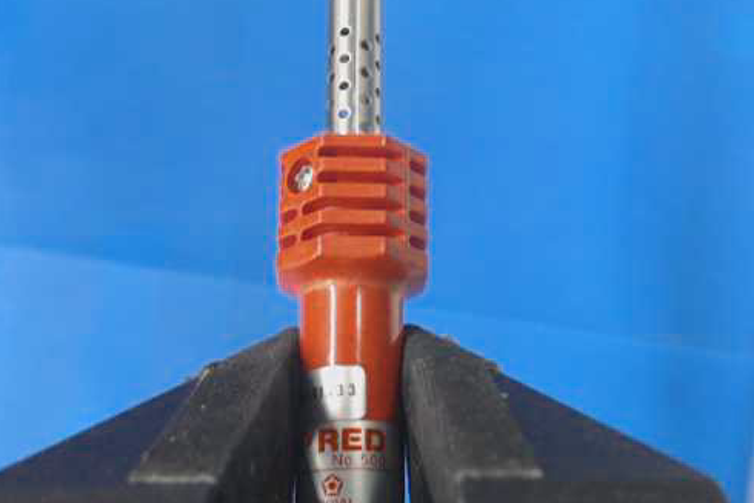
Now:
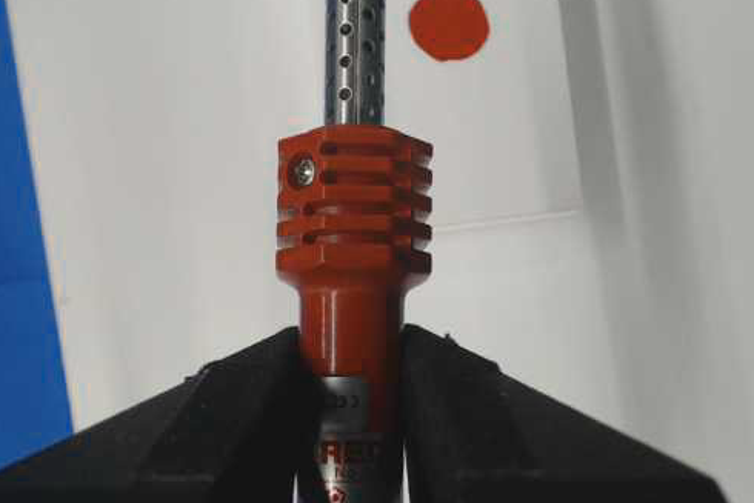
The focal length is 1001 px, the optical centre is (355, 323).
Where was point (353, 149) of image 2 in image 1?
moved
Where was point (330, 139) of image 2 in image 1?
moved
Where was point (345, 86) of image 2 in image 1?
moved
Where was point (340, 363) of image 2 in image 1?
moved
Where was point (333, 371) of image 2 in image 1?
moved
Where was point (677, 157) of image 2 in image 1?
out of view
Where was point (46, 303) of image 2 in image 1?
out of view
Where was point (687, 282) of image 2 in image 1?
out of view
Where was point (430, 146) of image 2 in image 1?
moved
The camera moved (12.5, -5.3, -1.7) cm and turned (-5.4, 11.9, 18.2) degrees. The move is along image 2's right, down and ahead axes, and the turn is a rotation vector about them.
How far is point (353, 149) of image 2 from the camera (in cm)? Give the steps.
Same point in image 1: it moved, so can't triangulate
Depth by eye ≈ 14.8 cm
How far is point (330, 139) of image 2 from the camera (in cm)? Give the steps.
Same point in image 1: it moved, so can't triangulate
Depth by eye ≈ 14.7 cm
